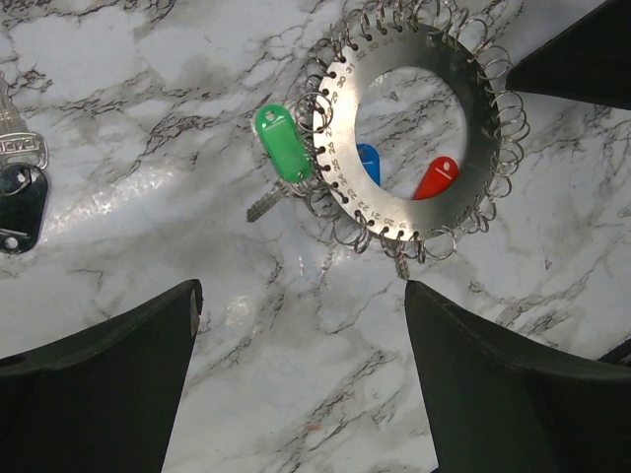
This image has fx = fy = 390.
Horizontally in the camera view, the space between the black fob and the green-headed key at (283, 145) lies on which side of the black fob, left or right?
Right
In a photo editor, should I drag the green-headed key at (283, 145) left or right to bring it horizontally closer to the black fob?
Left
